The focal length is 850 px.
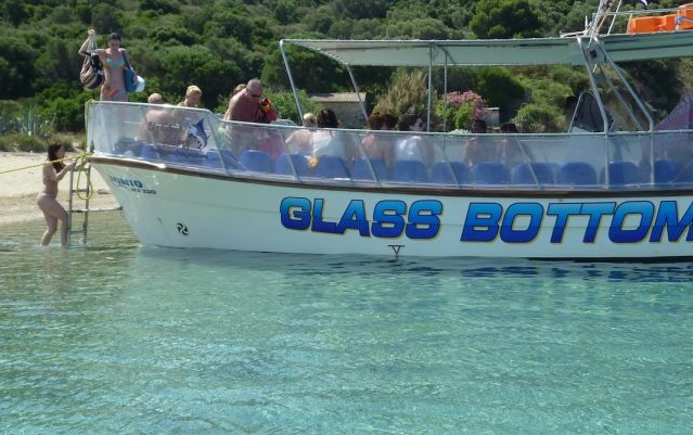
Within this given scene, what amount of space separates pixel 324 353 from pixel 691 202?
564 centimetres

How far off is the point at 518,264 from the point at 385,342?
151 inches

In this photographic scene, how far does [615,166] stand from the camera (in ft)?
34.1

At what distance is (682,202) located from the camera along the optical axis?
33.7ft

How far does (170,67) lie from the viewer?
38.0m

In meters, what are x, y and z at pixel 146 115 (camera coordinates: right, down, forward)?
(-2.68, -1.37, 11.48)

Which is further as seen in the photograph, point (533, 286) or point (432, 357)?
point (533, 286)

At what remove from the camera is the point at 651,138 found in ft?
34.0

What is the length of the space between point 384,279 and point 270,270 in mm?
1468

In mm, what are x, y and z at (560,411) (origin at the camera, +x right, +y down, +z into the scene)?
(1368, 1240, 5469)

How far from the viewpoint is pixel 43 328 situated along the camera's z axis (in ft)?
25.6

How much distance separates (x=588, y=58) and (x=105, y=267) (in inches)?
266

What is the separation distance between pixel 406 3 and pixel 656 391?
6130cm

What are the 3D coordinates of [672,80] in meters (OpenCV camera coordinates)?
(12.17, -5.09, 31.20)

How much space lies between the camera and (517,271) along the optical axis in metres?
10.2

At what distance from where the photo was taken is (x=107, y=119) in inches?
464

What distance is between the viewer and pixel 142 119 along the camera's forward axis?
453 inches

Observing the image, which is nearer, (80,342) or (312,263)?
(80,342)

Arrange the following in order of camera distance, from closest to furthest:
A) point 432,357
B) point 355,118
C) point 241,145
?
point 432,357
point 241,145
point 355,118

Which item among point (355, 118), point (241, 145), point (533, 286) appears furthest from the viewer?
point (355, 118)

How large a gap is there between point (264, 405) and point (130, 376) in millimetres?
1221

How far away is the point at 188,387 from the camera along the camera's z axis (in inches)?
240
